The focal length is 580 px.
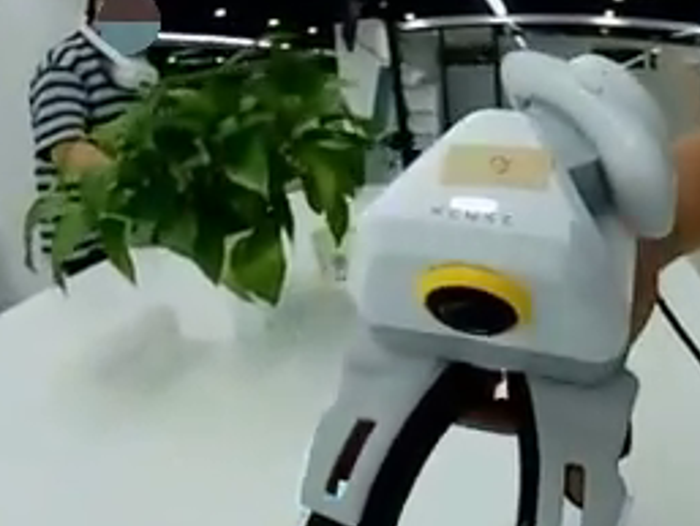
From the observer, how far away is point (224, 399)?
0.530 metres

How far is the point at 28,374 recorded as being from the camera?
0.650m

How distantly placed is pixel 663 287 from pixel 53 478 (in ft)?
2.540

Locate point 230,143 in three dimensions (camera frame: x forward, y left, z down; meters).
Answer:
(0.542, 0.114, -0.118)

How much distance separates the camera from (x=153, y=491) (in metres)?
0.394

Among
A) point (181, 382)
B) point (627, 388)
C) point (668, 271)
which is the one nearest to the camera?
point (627, 388)

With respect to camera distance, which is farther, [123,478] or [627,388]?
[123,478]

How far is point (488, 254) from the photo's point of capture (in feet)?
0.402

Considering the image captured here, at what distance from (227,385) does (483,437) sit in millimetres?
263

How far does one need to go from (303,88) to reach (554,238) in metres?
0.567

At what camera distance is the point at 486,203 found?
0.404 feet

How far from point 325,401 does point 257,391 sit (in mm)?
75

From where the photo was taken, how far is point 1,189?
284.3 cm

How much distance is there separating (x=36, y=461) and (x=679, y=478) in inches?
21.03

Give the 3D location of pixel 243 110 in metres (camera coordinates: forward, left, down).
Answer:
(0.603, 0.113, -0.168)

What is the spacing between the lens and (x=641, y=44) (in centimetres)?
530.3

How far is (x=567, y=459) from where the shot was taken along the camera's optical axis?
0.492 ft

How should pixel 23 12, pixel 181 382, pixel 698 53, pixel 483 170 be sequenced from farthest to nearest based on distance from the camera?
pixel 698 53 > pixel 23 12 > pixel 181 382 > pixel 483 170

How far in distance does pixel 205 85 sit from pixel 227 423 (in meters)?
0.381

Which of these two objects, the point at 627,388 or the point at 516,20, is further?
the point at 516,20

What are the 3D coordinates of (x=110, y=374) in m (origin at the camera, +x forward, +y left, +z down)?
(0.614, 0.277, 0.118)

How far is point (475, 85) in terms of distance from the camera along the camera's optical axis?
19.637ft

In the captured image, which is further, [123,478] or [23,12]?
[23,12]
